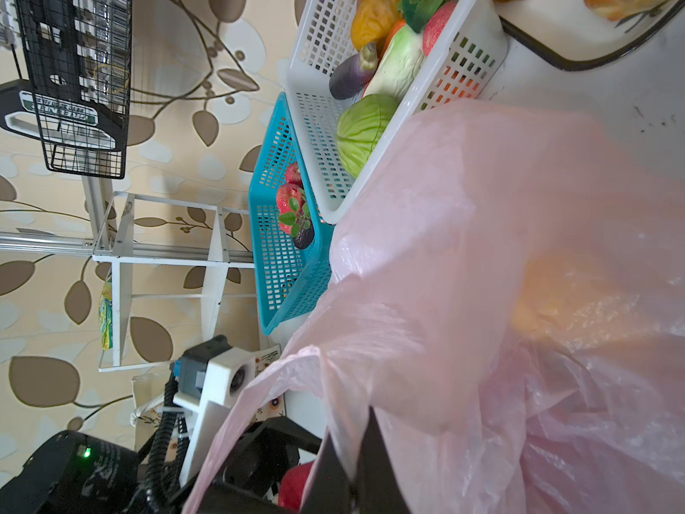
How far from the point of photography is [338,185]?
0.379 metres

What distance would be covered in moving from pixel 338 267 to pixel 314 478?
11.6 centimetres

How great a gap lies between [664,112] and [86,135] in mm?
634

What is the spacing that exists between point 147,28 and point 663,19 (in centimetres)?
62.7

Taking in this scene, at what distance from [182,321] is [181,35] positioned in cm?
69.3

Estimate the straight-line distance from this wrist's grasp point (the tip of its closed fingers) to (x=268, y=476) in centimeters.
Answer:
20.6

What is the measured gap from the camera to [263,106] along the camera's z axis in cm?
61.0

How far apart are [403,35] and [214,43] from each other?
1.214 feet

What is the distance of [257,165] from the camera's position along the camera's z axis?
0.635 metres

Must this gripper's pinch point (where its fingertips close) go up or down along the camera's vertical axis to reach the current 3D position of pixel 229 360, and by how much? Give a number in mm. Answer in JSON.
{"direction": "down", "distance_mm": 21}

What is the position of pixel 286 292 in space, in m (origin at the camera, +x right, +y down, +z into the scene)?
(-0.108, 0.065, 0.575)

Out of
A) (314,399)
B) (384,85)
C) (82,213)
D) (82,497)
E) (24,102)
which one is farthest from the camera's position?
(82,213)

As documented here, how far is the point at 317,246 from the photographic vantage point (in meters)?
0.358

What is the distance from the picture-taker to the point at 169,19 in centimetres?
46.3

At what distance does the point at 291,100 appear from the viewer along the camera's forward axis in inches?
18.64

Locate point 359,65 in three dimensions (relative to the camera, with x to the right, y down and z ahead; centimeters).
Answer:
(2.2, -22.6, 35.7)

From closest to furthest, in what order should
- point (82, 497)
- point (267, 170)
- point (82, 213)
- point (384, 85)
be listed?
point (82, 497) < point (384, 85) < point (267, 170) < point (82, 213)

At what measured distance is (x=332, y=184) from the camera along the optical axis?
376 mm

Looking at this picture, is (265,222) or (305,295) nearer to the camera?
(305,295)

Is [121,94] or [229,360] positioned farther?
[121,94]

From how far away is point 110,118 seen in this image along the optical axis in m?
0.418

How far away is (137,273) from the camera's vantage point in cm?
89.3

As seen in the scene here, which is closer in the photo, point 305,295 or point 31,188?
point 305,295

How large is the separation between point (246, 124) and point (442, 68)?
0.521m

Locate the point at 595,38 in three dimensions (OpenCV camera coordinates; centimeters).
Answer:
(18.6, -15.1, 20.0)

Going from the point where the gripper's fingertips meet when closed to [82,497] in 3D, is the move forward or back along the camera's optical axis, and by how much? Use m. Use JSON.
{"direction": "forward", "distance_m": 0.103}

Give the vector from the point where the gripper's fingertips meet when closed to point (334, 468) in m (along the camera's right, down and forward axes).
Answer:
(-0.005, -0.004, -0.030)
